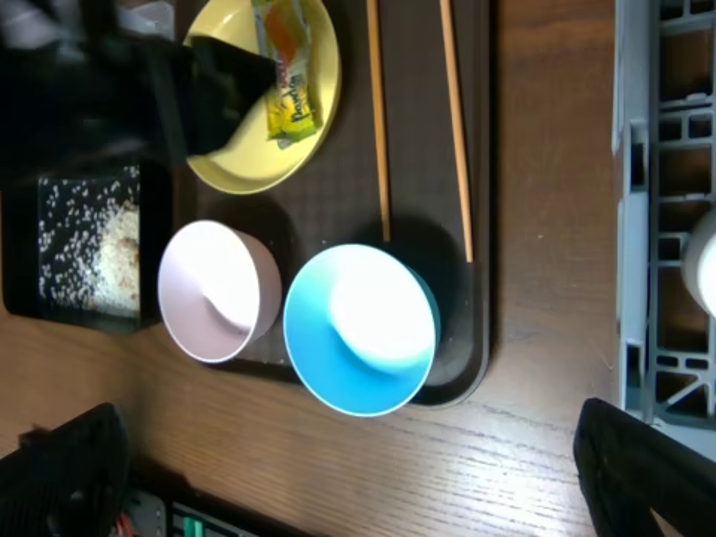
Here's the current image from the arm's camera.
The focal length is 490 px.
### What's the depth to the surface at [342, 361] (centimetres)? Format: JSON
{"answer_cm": 38.2}

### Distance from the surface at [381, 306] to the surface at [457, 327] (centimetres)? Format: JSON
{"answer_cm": 6.0}

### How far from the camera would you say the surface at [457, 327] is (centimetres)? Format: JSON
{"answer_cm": 34.8}

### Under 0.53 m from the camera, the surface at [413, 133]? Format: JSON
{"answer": true}

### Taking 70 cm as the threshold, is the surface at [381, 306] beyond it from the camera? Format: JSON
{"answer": false}

